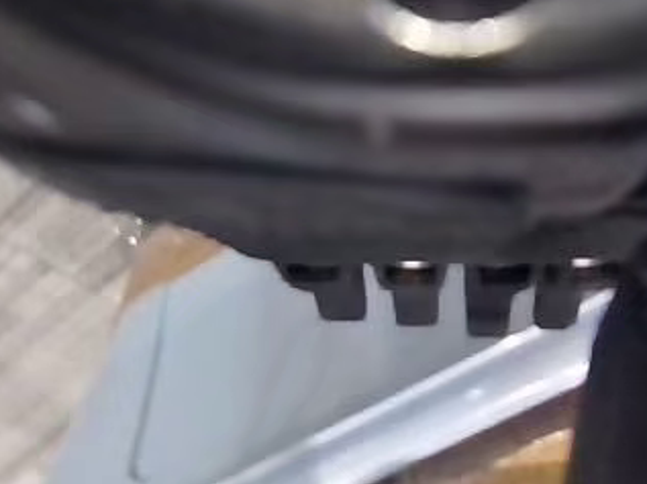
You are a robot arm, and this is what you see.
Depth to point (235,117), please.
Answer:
~5.4cm.
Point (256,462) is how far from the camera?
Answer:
~29.6cm.
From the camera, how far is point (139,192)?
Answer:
~6.5cm.
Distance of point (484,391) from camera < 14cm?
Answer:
No.
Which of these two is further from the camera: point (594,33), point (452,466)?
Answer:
Point (452,466).
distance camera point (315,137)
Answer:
~5.4cm.
